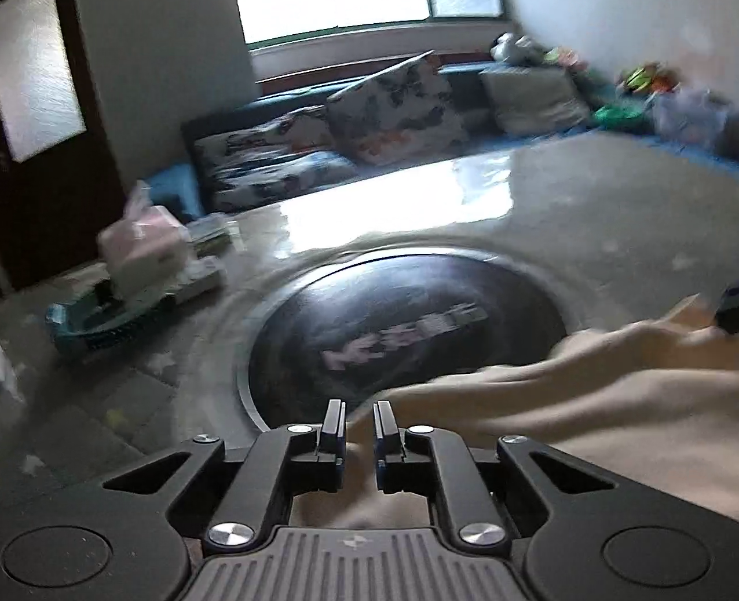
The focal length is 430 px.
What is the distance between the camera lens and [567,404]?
0.621 feet

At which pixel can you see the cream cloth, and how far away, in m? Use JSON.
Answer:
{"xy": [615, 421], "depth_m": 0.174}

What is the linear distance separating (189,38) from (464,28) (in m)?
1.986

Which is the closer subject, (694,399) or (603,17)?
(694,399)

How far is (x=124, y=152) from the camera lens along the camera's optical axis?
5.747 feet

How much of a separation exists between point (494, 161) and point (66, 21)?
2224 mm

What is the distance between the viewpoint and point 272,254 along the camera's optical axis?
427mm

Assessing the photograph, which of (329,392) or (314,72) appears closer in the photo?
(329,392)

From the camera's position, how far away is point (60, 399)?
27.3cm

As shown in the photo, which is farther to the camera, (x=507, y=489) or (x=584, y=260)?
(x=584, y=260)

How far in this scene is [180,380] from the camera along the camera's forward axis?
277mm

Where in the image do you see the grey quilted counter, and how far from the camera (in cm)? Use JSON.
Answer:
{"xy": [586, 200], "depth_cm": 43.1}

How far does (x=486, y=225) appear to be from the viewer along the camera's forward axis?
40.9 centimetres

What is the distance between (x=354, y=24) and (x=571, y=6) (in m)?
1.506

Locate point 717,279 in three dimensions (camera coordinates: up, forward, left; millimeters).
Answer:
(18, 271, -291)

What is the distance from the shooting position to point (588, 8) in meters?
2.033

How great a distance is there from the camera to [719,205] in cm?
38.4

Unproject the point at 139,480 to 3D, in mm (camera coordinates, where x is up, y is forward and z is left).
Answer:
(-36, 72, 46)

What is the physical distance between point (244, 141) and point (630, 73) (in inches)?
85.96
